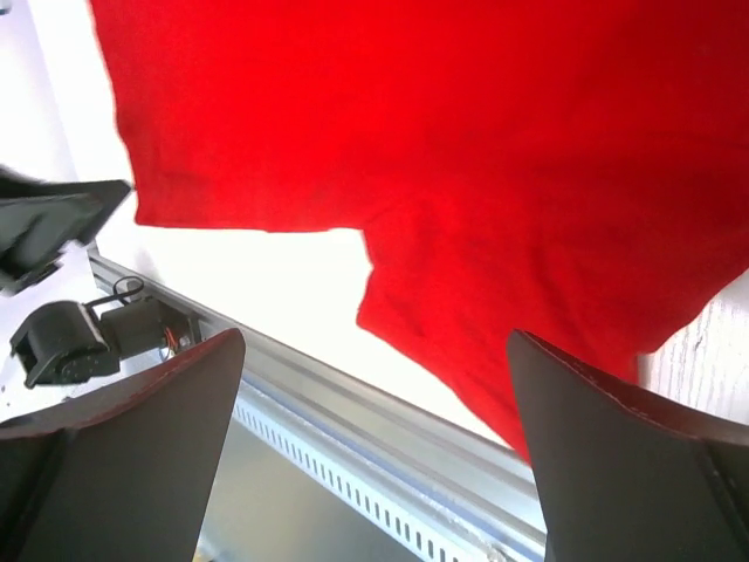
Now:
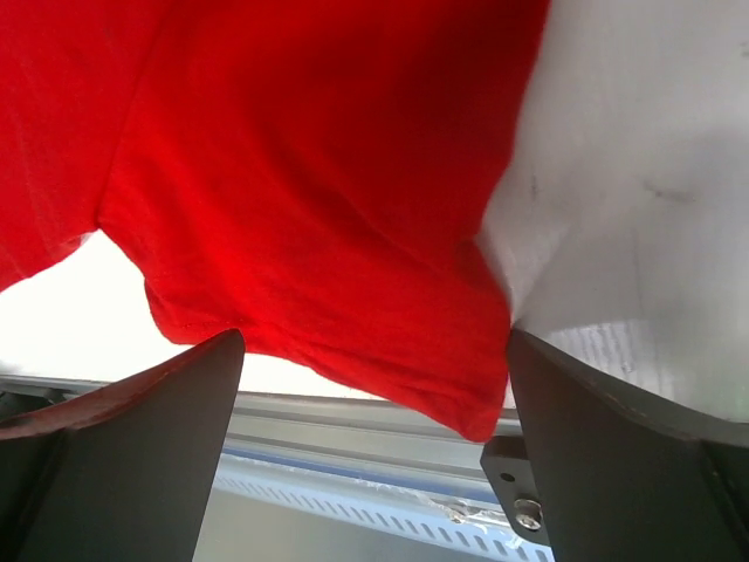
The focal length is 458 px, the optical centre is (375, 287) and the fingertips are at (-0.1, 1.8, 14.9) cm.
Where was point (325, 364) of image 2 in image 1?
[467, 392]
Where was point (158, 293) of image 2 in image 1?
[378, 288]
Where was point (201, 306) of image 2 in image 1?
[401, 311]
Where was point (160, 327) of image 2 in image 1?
[360, 311]
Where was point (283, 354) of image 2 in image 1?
[436, 370]
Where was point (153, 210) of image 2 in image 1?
[414, 238]
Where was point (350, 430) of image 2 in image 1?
[447, 452]
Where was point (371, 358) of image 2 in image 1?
[506, 403]
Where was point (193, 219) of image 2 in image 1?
[440, 257]
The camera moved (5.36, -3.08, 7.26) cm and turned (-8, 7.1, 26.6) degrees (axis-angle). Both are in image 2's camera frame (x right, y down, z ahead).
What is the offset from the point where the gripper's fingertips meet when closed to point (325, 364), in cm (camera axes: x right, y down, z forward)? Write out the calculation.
Same point in image 1: (467, 392)
Lens distortion: small
Corrected for the turn = (467, 392) rotated by (8, -7.1, -26.6) degrees = (431, 290)
Parallax in x = 431 - 325 = 106 px
Pixels from centre = 431 - 375 = 56 px
Depth = (focal length * move right - pixels from centre * move ahead) / parallax = (458 * 5.36 - 56 * 7.26) / 106 = (2454.88 - 406.56) / 106 = 2048.32 / 106 = 19.3 cm
Right of the camera = (x - centre x) * depth / focal length = (325 - 375) * 19.3 / 458 = -2.1 cm
Down from the camera = (y - centre y) * depth / focal length = (364 - 287) * 19.3 / 458 = 3.2 cm
Offset = (right, down, depth) - fingertips = (-2.1, 3.2, 19.3) - (-0.1, 1.8, 14.9) = (-2.0, 1.4, 4.4) cm
Between the fingers? no
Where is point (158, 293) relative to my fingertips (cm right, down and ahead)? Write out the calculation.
Same point in image 1: (378, 288)
Lens distortion: small
Corrected for the turn = (378, 288) rotated by (8, -7.1, -26.6) degrees = (308, 237)
Parallax in x = 308 - 158 = 150 px
Pixels from centre = 308 - 375 = -67 px
Depth = (focal length * move right - pixels from centre * move ahead) / parallax = (458 * 5.36 - (-67) * 7.26) / 150 = (2454.88 - (-486.42)) / 150 = 2941.3 / 150 = 19.6 cm
Right of the camera = (x - centre x) * depth / focal length = (158 - 375) * 19.6 / 458 = -9.3 cm
Down from the camera = (y - centre y) * depth / focal length = (293 - 287) * 19.6 / 458 = 0.3 cm
Offset = (right, down, depth) - fingertips = (-9.3, 0.3, 19.6) - (-0.1, 1.8, 14.9) = (-9.2, -1.5, 4.7) cm
Between the fingers? no
